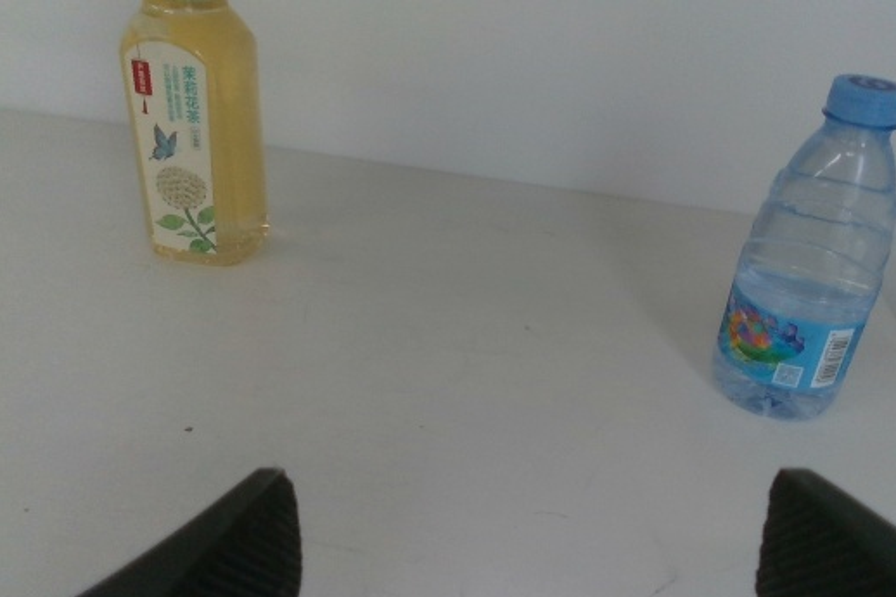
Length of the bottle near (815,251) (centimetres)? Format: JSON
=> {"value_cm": 16.6}
